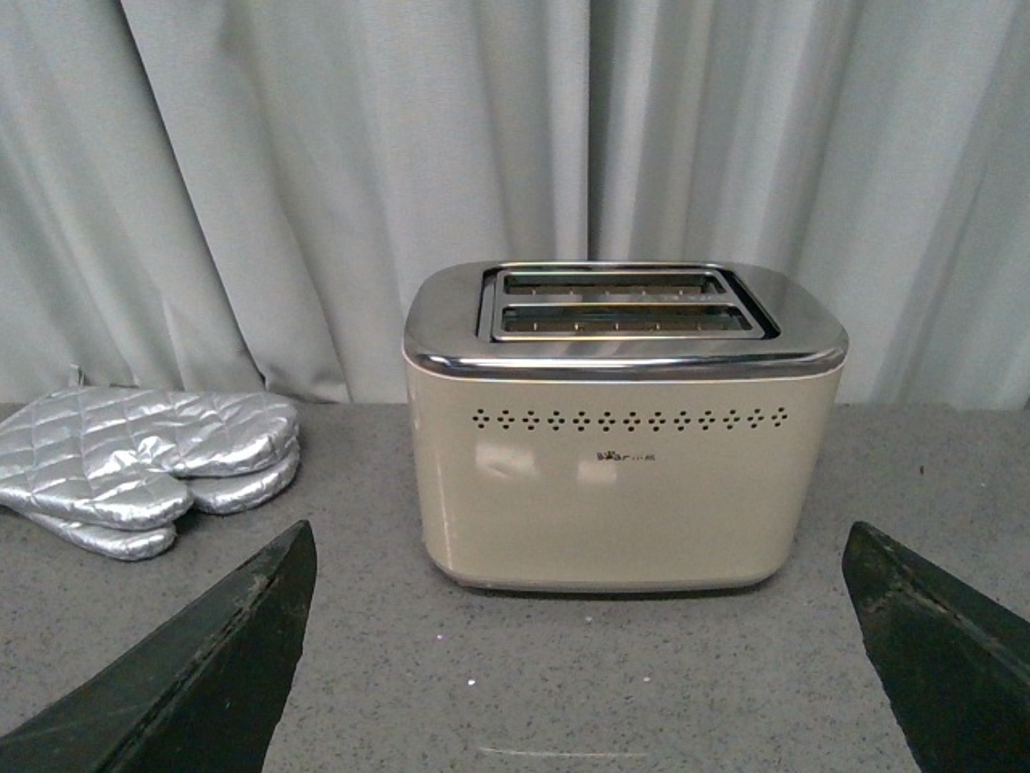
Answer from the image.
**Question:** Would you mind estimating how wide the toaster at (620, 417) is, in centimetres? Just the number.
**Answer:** 22.8

